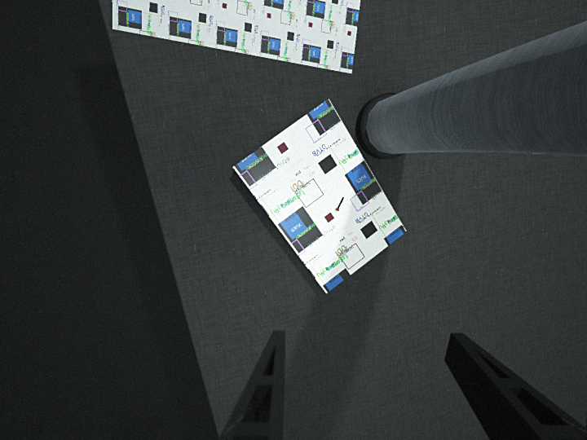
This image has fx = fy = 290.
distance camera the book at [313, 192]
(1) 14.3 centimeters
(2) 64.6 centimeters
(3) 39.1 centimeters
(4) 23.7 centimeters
(3)
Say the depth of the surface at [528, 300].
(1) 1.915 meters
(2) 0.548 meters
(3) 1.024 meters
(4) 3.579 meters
(2)
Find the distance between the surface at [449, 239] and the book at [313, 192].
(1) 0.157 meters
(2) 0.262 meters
(2)
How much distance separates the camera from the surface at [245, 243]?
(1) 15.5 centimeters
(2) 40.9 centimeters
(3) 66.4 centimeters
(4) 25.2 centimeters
(2)
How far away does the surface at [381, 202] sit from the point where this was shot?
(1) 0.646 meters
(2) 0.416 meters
(2)
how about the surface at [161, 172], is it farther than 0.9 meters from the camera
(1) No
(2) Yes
(1)
